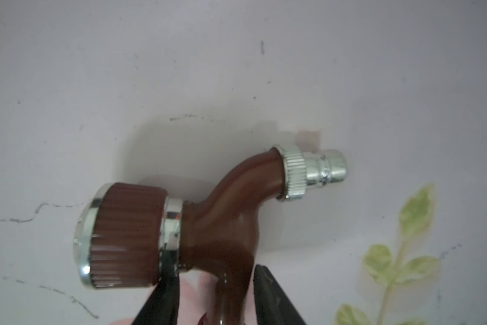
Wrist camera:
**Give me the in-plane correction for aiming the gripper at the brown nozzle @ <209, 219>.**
left: 0.3 centimeters, then up: 3.4 centimeters

